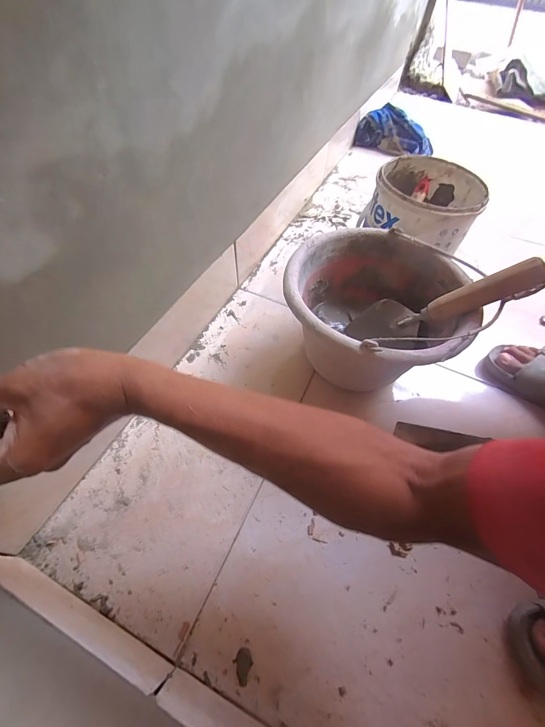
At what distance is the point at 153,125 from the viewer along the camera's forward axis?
306 mm

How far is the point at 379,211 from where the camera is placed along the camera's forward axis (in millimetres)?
527

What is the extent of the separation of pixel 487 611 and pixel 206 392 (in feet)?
1.297

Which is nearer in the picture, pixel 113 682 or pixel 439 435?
pixel 113 682

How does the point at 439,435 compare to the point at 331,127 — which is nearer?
the point at 439,435

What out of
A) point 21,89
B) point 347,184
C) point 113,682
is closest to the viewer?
point 21,89

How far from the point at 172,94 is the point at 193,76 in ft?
0.130

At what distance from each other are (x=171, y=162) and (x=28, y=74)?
6.16 inches

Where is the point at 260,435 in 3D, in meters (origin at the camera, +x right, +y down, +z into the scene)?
(-0.008, 0.052, 0.227)

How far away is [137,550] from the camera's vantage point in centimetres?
36.1

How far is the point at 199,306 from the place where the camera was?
0.584m

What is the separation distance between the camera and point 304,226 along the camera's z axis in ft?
2.441

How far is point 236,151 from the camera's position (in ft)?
1.496

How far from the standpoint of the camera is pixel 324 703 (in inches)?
11.88

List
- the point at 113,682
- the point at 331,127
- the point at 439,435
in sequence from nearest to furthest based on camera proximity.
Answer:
1. the point at 113,682
2. the point at 439,435
3. the point at 331,127

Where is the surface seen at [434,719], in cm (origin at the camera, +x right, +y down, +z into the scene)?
(15.4, 33.6, 30.0)

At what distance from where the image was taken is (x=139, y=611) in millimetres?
330

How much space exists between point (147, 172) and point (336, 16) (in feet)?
1.794

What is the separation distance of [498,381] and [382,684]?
0.446 metres

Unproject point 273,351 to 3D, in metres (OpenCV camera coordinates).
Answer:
(0.002, -0.020, 0.539)

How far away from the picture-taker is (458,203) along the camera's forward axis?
577 mm

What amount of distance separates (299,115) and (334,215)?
9.56 inches

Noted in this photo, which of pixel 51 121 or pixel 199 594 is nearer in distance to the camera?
pixel 51 121
